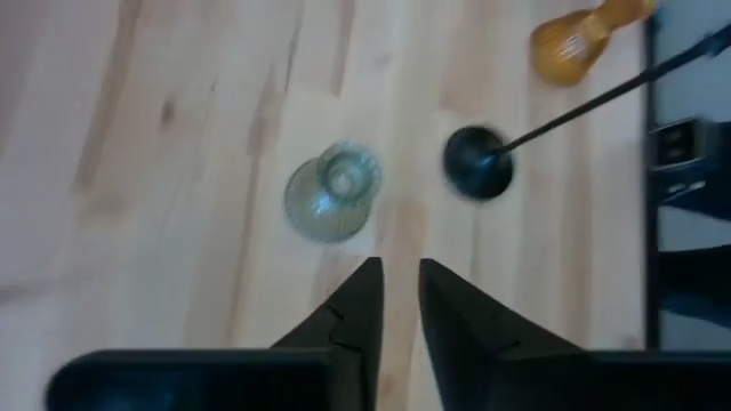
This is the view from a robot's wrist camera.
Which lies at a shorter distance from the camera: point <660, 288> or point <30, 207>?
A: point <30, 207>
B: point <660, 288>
A
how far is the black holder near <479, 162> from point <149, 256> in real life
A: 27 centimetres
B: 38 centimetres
A
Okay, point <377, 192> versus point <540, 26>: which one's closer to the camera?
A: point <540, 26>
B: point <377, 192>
B
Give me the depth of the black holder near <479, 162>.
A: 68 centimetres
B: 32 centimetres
B
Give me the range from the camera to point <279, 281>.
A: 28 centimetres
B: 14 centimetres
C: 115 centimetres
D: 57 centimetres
A
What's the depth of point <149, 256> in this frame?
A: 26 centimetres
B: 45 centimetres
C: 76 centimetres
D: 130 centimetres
A
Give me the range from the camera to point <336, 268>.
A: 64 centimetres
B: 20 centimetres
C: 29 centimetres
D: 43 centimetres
C
